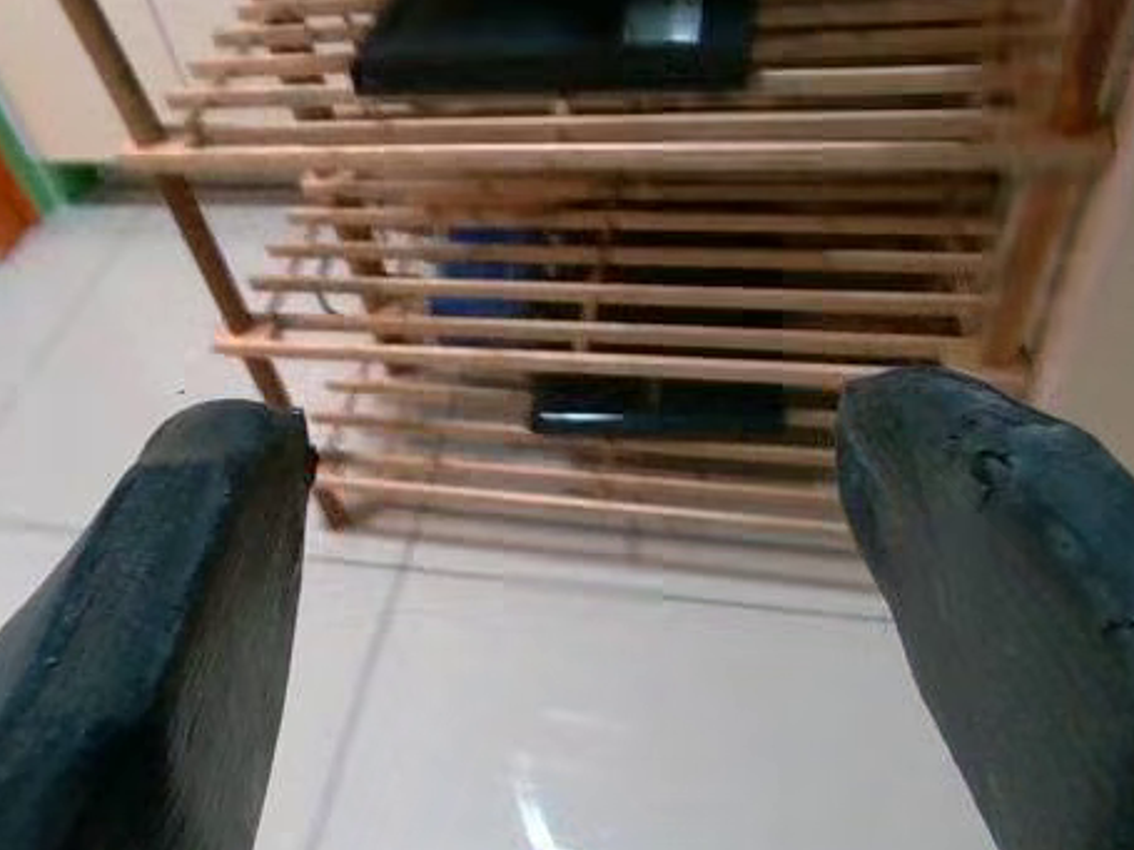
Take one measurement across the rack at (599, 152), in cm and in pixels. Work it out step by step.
Real size ≈ 61.1 cm
Edge pixels: (123, 152), (1110, 152)
Apparent size = 1110 - 123 = 987 px
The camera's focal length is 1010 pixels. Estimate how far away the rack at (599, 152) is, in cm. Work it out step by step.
Depth = focal length × real size / apparent size = 1010 × 61.1 / 987 = 62.5 cm
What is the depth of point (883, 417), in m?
0.091
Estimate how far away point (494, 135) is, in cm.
63.7
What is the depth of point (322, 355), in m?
0.855
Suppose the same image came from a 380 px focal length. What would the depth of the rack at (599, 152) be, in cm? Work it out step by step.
Depth = focal length × real size / apparent size = 380 × 61.1 / 987 = 23.5 cm
